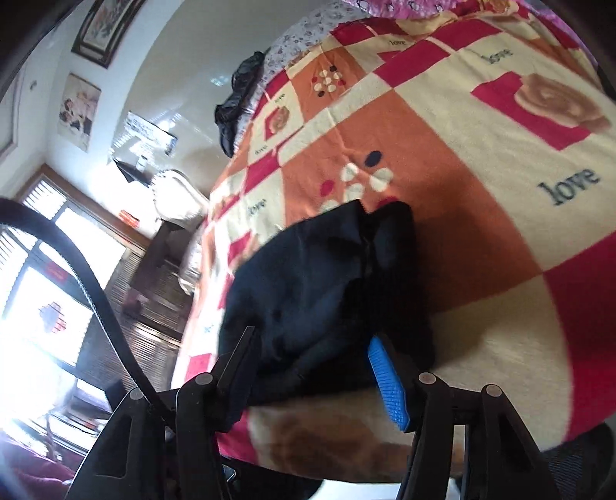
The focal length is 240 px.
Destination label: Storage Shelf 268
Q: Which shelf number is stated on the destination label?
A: The destination label states shelf number 268.
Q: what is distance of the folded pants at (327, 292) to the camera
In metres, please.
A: The depth is 0.155 m.
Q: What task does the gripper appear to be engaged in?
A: Handling or folding dark clothing
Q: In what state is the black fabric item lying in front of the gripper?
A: The black fabric item is folded.
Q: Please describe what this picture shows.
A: A black gripper is positioned before a folded black fabric item on a bed with a colourful checked cover, with a bright window and framed pictures on the wall in the background.
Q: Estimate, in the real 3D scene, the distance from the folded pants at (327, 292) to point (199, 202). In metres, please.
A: The distance is about 1.726 m.
